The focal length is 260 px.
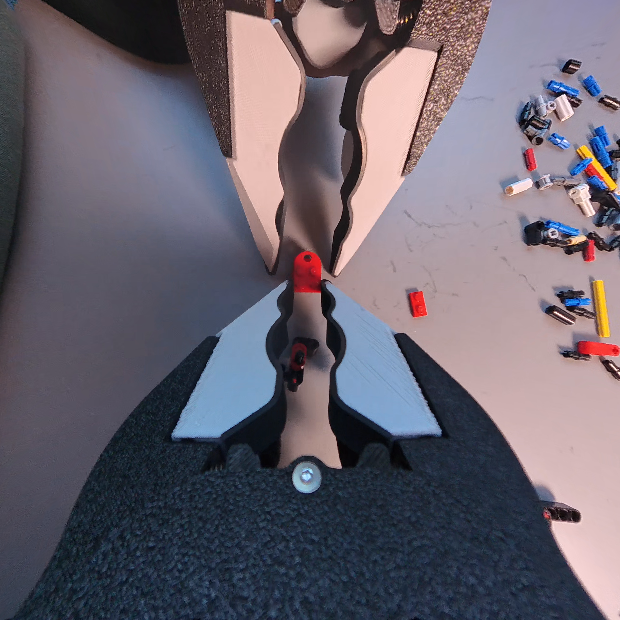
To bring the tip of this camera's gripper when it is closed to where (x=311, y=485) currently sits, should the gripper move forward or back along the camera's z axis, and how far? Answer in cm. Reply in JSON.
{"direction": "back", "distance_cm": 10.1}

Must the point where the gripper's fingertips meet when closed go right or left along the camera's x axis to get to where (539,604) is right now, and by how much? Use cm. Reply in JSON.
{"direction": "right", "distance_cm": 3.3}

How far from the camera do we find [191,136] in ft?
0.54

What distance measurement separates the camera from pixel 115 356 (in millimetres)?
147

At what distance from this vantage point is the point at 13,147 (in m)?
0.14

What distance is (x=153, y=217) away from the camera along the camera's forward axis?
0.16 meters

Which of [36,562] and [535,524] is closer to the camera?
[535,524]

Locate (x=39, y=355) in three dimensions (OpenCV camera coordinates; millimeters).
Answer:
(-148, 25, 142)

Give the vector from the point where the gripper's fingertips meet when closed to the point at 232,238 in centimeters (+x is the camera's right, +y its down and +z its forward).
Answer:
(-4.8, -3.0, 0.9)

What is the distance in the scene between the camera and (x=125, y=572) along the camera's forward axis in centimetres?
4.0

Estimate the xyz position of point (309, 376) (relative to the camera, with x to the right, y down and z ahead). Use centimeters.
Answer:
(0.0, 4.0, 15.7)

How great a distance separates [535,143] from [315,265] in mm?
194

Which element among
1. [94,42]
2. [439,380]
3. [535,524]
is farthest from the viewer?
[94,42]

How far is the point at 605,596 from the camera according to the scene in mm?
161

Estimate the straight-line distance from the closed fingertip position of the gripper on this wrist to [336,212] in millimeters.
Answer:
55

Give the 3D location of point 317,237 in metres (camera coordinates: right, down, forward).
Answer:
(0.005, -0.047, 0.168)

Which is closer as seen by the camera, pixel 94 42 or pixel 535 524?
pixel 535 524

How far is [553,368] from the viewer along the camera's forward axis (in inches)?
6.88

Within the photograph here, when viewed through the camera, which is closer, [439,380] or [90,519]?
[90,519]

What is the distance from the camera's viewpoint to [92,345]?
146mm

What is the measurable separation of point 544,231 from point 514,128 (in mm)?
80

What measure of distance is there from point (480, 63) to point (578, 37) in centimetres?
9.4

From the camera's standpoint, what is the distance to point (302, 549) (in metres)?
0.04

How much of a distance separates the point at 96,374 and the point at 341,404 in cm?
14.7

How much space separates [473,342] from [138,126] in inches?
10.01

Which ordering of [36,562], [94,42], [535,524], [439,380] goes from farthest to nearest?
[94,42] > [36,562] > [439,380] > [535,524]

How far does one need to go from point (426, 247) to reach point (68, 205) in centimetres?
22.2
